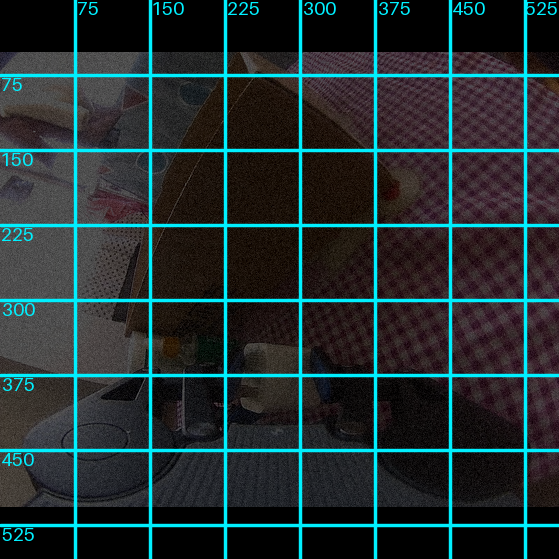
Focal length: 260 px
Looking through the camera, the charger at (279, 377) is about 12.3 cm away.
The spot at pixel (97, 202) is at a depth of 146.9 cm.
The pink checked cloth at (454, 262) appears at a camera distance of 10.6 cm.
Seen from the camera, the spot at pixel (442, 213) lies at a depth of 11.0 cm.
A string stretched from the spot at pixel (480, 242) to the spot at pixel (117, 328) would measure 112.9 cm.
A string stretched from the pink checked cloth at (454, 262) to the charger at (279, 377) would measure 10.3 cm.
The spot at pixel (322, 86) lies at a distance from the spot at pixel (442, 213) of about 25.2 cm.
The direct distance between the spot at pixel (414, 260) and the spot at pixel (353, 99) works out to 18.0 cm.
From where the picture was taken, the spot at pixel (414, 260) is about 12.6 cm away.
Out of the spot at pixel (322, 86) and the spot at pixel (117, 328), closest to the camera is the spot at pixel (322, 86).
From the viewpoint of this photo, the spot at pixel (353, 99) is 19.3 cm away.
